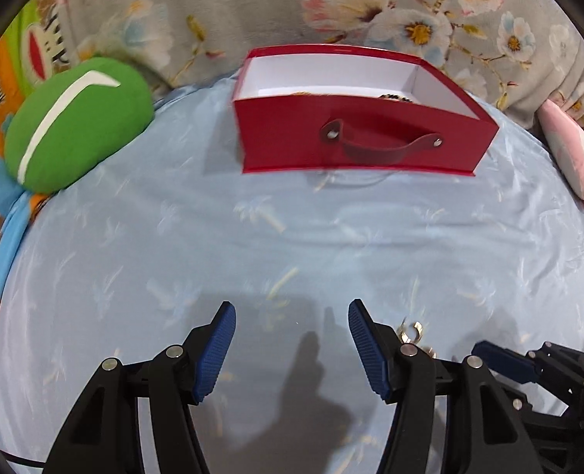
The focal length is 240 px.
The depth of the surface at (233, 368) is 0.138 m.
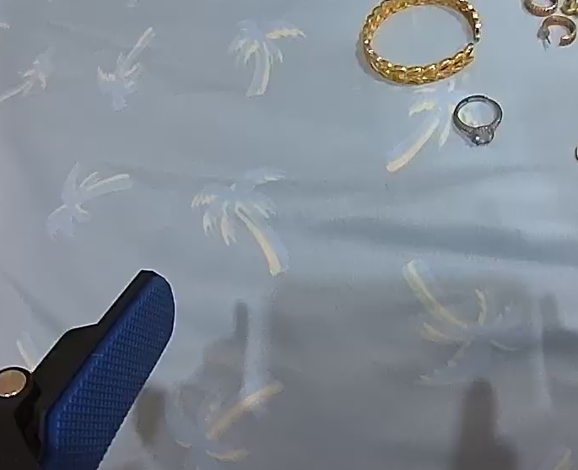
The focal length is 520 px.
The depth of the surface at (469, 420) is 0.156 m.
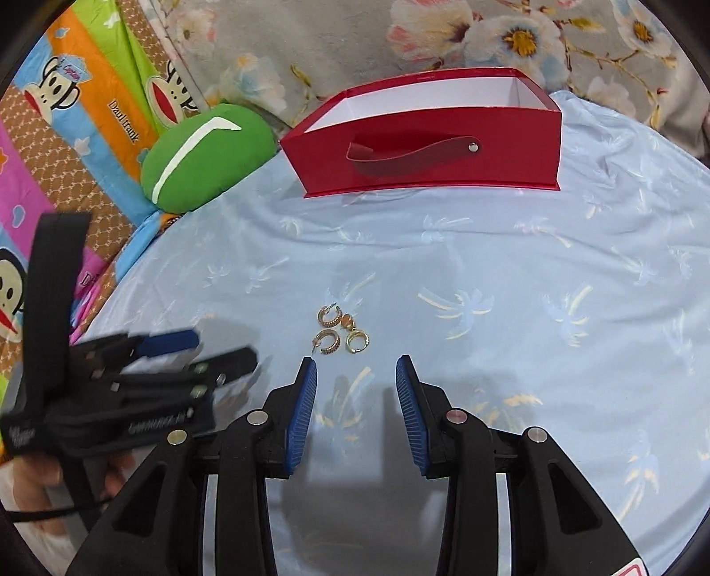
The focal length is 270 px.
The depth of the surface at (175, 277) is 0.333 m.
